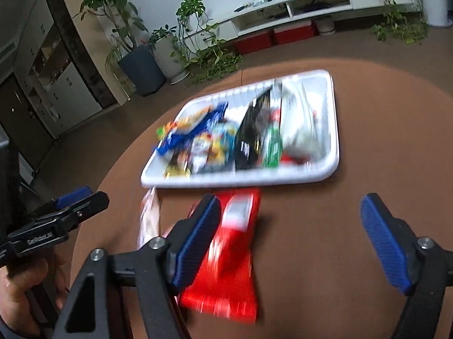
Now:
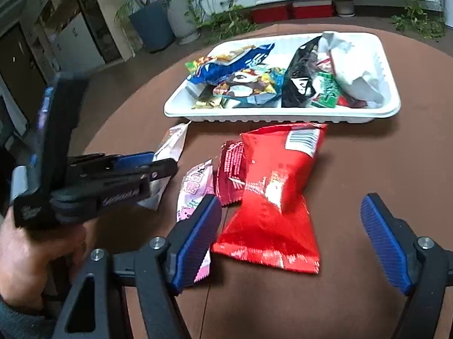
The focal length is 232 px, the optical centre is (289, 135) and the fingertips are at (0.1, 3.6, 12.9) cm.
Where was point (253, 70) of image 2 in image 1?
[210, 134]
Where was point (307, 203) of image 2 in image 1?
[252, 259]
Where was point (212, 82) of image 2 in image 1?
[177, 150]
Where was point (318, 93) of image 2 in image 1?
[265, 152]
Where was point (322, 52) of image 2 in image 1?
[276, 101]
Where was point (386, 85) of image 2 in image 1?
[329, 135]
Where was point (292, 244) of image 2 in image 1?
[235, 297]
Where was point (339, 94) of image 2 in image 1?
[282, 152]
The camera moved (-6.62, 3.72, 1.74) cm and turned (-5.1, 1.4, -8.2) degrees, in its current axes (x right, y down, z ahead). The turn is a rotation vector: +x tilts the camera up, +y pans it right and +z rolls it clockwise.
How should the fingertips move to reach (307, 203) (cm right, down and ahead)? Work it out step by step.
Same point in image 1: (252, 259)
Lens distortion: too large to triangulate
Depth ~ 18.2 cm
Right of the camera ~ 1.5 cm
Down from the camera ~ 5.5 cm
From the fingertips = (right, down, depth) - fingertips = (1.5, 5.5, 18.2) - (0.1, 3.6, 12.9) = (1.4, 1.9, 5.3) cm
Would closing now pinch that exact spot? no
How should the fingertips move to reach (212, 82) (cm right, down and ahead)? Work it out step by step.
Same point in image 1: (177, 150)
Lens distortion: too large to triangulate
Depth ~ 27.7 cm
Right of the camera ~ -9.7 cm
Down from the camera ~ -6.8 cm
From the fingertips = (right, down, depth) - fingertips = (-9.7, -6.8, 27.7) - (0.1, 3.6, 12.9) = (-9.8, -10.4, 14.8) cm
Would closing now pinch that exact spot? no
